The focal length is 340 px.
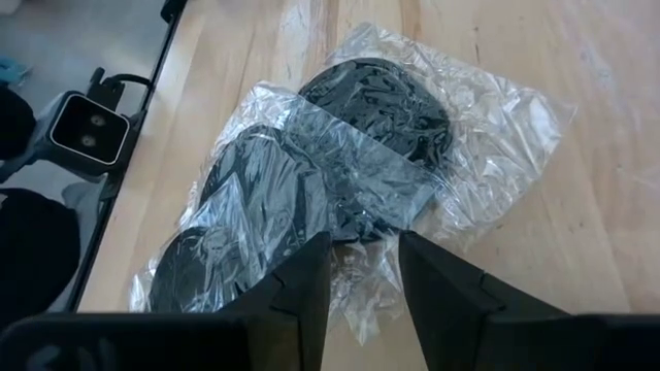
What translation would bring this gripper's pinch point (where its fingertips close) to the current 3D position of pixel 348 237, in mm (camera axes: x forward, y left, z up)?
(15, 5, 0)

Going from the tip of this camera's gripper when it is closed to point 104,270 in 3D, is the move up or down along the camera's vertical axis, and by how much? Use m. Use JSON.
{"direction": "down", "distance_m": 0.036}

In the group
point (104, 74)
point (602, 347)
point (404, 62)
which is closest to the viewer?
point (602, 347)

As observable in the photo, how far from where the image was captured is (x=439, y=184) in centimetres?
12.2

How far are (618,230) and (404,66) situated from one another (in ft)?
0.34

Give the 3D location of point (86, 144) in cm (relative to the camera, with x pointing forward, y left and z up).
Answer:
(23.6, 17.5, 3.1)

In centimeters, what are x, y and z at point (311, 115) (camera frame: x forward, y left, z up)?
(14.9, 0.9, 3.2)

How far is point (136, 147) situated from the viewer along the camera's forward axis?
26.3cm

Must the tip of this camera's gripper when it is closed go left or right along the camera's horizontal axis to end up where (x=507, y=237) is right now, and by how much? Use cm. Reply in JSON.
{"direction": "right", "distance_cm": 4.6}

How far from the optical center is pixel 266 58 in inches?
8.72

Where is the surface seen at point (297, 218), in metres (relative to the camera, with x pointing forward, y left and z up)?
(0.131, 0.013, -0.012)

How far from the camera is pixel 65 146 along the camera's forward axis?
8.86 inches

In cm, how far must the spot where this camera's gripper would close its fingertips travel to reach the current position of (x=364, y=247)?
1.5

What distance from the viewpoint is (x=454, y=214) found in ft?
0.38

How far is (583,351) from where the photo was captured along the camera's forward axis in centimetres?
3.8

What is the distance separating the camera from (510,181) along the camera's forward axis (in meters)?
0.11

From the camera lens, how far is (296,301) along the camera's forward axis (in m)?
0.06

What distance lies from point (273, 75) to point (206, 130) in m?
0.06

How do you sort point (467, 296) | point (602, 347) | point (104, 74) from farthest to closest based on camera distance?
point (104, 74)
point (467, 296)
point (602, 347)

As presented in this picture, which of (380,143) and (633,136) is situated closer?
(633,136)

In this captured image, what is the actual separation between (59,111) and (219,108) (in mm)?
110

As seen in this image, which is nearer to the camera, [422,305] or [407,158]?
[422,305]

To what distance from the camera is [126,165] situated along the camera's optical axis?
25.8 cm

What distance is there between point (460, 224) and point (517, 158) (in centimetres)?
3.0

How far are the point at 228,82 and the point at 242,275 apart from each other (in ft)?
0.50

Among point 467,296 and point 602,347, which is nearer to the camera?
point 602,347

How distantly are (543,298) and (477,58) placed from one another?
9.7 cm
